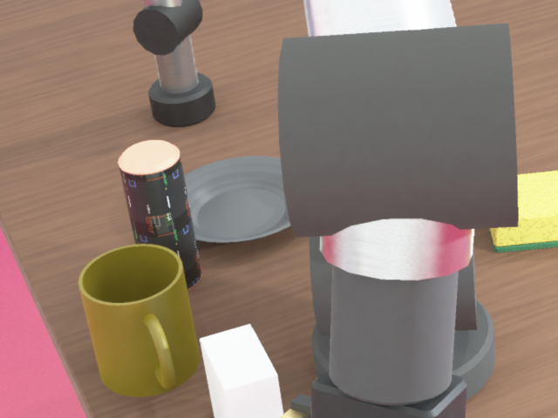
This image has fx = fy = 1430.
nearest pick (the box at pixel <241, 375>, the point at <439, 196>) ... the point at <439, 196>
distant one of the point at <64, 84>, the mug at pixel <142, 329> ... the point at <64, 84>
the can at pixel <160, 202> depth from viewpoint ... 1.21m
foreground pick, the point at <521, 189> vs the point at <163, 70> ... the point at <521, 189>
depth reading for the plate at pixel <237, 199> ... 1.38m
